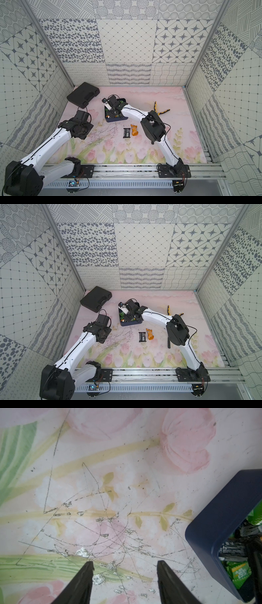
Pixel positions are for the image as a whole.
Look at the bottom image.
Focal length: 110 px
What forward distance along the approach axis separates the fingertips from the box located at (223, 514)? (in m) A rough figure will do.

Approx. 0.10 m

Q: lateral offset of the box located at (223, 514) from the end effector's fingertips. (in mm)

Right: 164 mm

